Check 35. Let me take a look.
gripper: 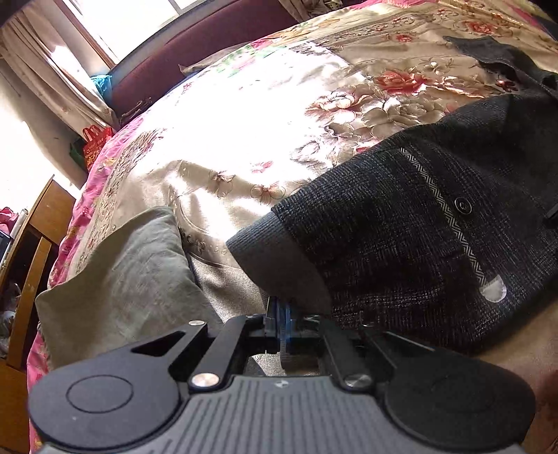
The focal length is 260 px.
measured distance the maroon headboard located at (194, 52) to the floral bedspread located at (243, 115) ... 171.1 centimeters
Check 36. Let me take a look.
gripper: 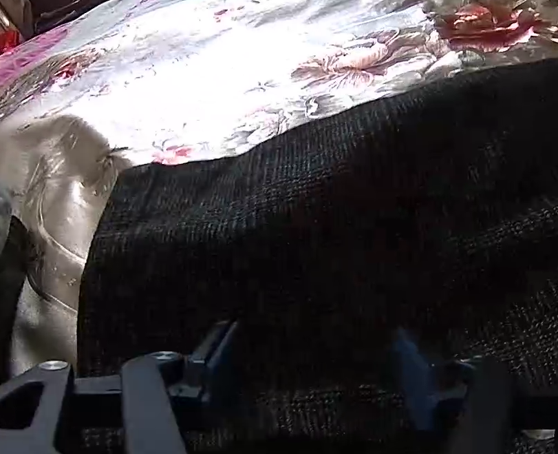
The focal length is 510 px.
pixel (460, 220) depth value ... 15.9 centimeters
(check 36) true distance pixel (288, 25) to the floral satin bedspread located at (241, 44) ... 5.0 centimeters
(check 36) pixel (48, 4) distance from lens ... 193.3 centimeters
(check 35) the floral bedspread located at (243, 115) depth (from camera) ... 42.7 centimeters
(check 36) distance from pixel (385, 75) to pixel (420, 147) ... 17.3 centimeters
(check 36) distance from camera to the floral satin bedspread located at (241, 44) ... 48.3 centimeters
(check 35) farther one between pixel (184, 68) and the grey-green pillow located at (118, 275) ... Pixel (184, 68)
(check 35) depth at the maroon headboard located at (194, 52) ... 148.6 centimeters
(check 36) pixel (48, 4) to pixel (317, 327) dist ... 228.0 centimeters
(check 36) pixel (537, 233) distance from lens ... 14.6 centimeters
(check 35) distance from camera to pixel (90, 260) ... 21.1 centimeters
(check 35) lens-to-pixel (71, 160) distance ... 160.3 centimeters
